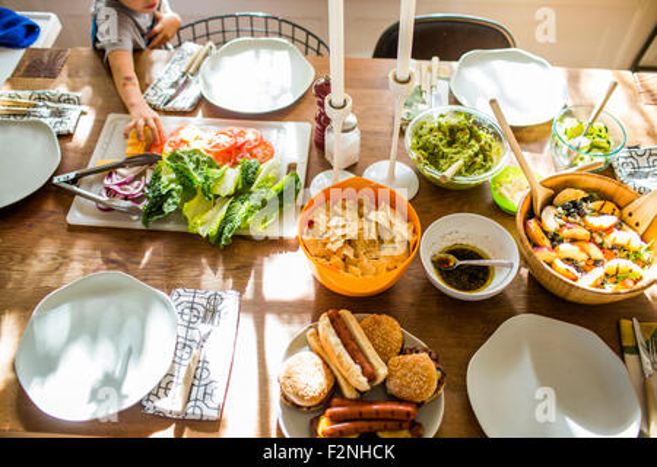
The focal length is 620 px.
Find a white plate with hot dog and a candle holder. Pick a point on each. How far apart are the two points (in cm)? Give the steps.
White plate with hot dog: at (377, 393), depth ≈ 95.6 cm
Candle holder: at (392, 165), depth ≈ 112.3 cm
Difference across the image ≈ 36.9 cm
Depth difference = 112.3 − 95.6 = 16.7 cm
Distance = √(difference across the image² + depth difference²) = √(36.9² + 16.7²) = 40.5 cm
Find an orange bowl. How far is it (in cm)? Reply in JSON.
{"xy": [343, 278], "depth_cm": 98.0}
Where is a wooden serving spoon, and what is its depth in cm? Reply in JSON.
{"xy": [535, 186], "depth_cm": 105.2}
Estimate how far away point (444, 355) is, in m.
1.001
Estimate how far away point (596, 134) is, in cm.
118.1
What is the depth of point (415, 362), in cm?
92.9
